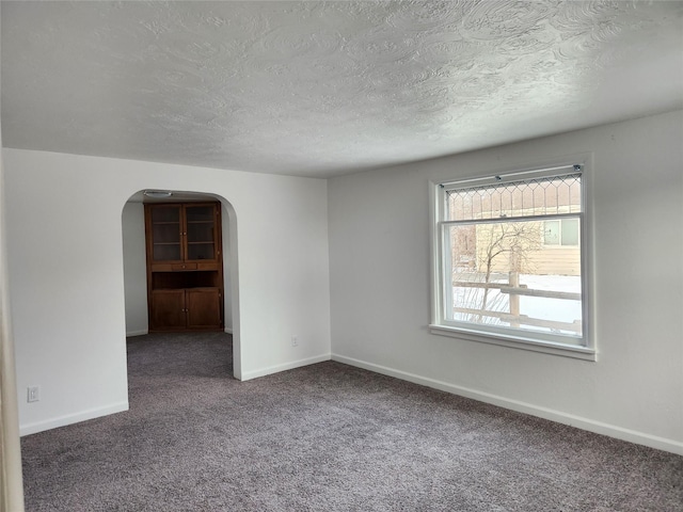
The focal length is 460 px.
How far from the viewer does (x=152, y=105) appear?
2492mm

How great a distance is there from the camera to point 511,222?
3.89m

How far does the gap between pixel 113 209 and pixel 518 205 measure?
347 centimetres

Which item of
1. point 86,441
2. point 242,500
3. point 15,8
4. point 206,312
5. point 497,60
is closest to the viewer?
point 15,8

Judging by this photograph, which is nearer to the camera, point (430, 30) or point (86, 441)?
point (430, 30)

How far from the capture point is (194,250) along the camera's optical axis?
7.51 metres

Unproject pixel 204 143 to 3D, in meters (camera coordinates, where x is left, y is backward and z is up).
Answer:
(1.04, -3.44, 0.85)

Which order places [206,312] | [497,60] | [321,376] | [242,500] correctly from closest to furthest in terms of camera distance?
[497,60], [242,500], [321,376], [206,312]

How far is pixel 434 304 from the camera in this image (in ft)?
14.4

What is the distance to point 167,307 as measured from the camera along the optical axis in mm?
7516

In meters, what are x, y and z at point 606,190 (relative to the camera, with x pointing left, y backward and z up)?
(-1.88, -3.22, 0.46)

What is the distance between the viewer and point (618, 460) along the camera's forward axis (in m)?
2.90

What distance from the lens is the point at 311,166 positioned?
458cm

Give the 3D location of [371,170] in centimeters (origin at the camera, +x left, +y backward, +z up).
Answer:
(-33, -490, 92)

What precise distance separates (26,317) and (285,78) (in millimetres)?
2889

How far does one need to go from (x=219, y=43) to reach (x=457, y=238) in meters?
3.06

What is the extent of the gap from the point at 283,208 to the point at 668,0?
4.01m

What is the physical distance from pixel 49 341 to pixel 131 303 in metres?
3.92

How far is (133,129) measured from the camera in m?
2.99

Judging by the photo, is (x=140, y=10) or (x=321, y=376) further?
(x=321, y=376)

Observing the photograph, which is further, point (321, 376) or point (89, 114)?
point (321, 376)

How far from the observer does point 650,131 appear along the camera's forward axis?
3.00 metres

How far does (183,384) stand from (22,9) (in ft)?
12.9
